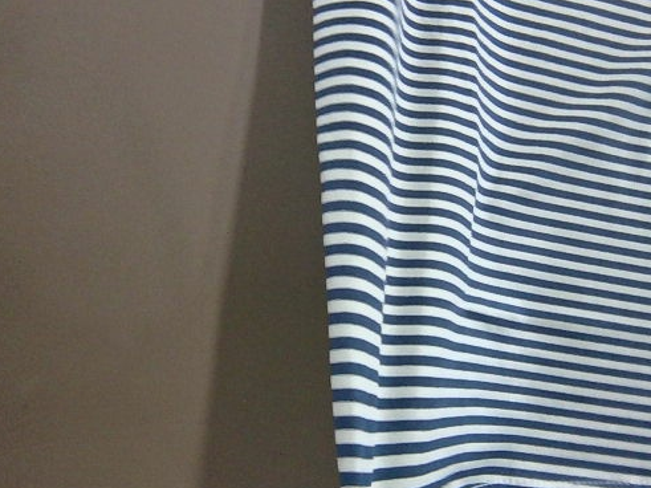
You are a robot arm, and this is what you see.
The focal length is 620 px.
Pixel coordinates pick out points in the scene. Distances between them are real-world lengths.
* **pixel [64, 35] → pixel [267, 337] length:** 14.1 centimeters.
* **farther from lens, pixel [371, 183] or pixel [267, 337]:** Pixel [267, 337].
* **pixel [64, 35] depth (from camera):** 23.6 centimeters.
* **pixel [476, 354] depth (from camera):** 24.5 centimeters.
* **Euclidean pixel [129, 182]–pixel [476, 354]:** 15.1 centimeters.
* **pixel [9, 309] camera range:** 22.5 centimeters.
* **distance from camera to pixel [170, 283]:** 23.4 centimeters.
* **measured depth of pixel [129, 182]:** 23.5 centimeters.
